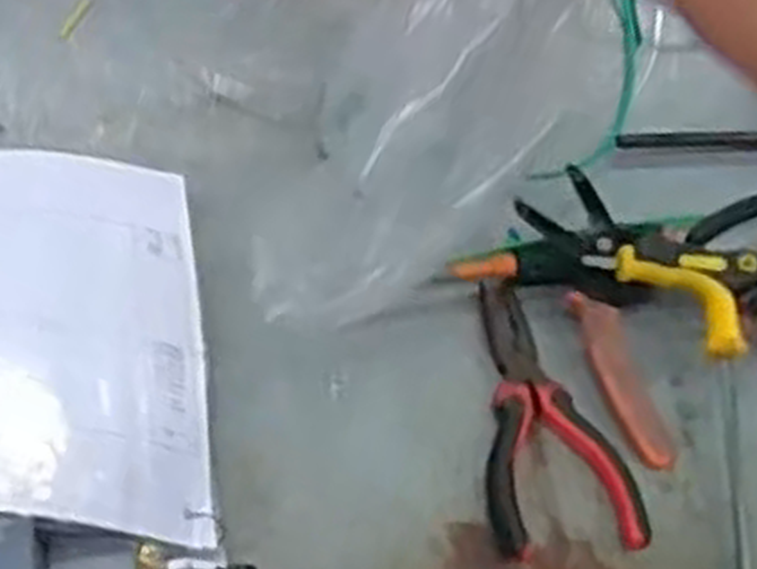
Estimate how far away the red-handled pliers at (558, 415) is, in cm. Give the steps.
Edges: (494, 281), (519, 562)
Actual span parallel to the image plane ≈ 13.6 cm
Span in the image = √((519 - 494)² + (562 - 281)²) = 282 px
Focal length ≈ 1210 px
Depth = focal length × actual span / span in the image = 1210 × 13.6 / 282 = 58.4 cm
